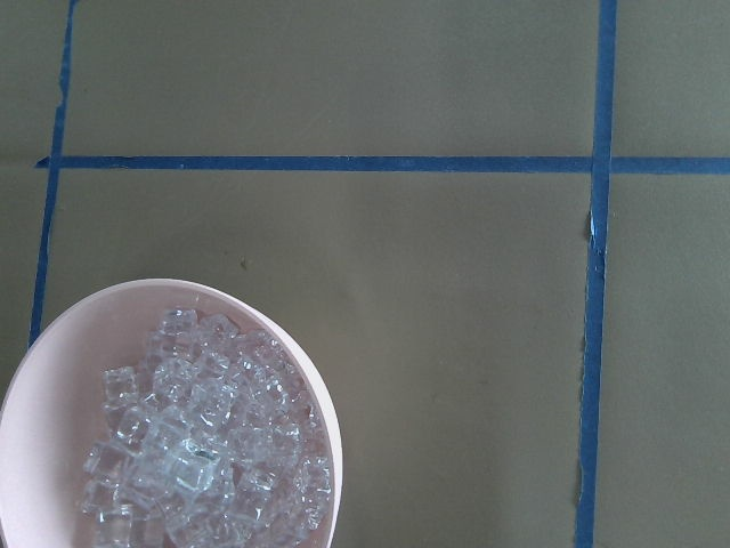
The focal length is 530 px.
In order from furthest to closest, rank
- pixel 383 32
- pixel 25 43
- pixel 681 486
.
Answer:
pixel 25 43
pixel 383 32
pixel 681 486

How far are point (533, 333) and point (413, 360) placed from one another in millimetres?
78

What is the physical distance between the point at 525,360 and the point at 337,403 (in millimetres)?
126

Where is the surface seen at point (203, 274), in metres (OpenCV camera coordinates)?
(-0.119, 0.002, 0.386)

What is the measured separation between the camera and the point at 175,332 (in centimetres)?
33.4

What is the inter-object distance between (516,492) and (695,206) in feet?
0.673

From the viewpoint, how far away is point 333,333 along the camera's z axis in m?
0.360

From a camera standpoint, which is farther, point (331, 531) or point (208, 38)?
point (208, 38)

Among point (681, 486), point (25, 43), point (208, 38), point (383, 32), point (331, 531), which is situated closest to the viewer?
point (331, 531)

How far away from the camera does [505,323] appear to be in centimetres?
33.5

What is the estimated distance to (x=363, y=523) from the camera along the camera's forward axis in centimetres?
34.6

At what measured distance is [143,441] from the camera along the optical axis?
32.7 cm

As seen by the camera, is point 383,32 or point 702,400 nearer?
point 702,400

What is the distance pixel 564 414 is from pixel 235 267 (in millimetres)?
241

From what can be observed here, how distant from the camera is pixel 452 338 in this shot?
34.2cm

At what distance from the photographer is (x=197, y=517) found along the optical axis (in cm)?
32.3

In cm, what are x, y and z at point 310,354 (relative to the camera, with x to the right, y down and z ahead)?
(-3.8, 5.6, 36.2)

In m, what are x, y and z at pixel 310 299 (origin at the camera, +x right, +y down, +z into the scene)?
(-0.039, 0.019, 0.366)

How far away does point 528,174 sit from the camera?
339 millimetres

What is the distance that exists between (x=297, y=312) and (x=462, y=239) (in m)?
0.124

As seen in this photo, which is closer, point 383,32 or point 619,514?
point 619,514

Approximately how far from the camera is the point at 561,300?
1.079 feet

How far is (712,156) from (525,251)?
122 millimetres
